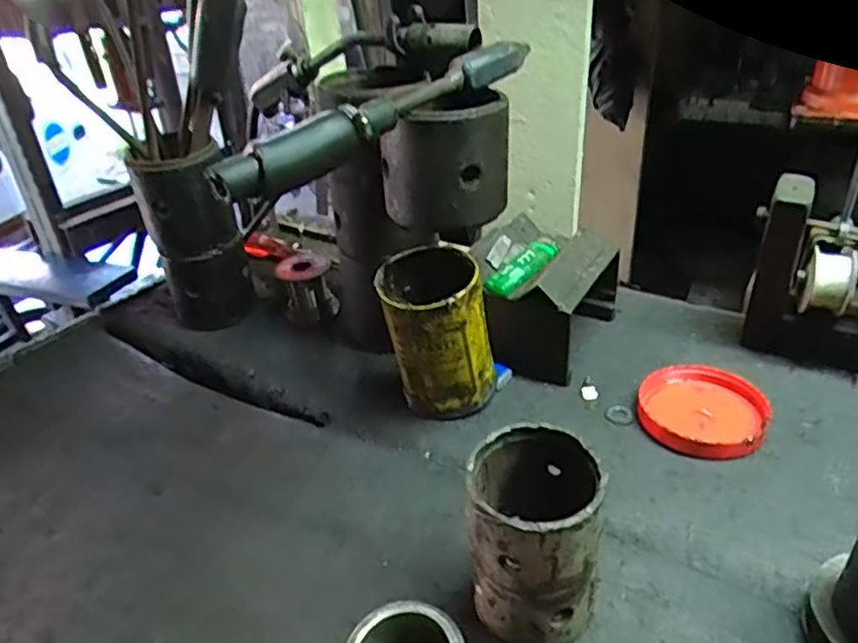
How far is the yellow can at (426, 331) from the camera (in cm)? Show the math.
Endpoints: (415, 247), (462, 418)
Real span ≈ 13.5 cm
Span in the image = sqrt((462 - 415)^2 + (418 - 247)^2) = 177 px
Focal length ≈ 650 px
Depth = focal length * real span / span in the image = 650 * 13.5 / 177 = 49.6 cm
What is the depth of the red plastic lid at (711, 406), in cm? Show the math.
Endpoints: (635, 413), (772, 413)
Real span ≈ 10.2 cm
Span in the image = 772 - 635 = 137 px
Depth = focal length * real span / span in the image = 650 * 10.2 / 137 = 48.4 cm
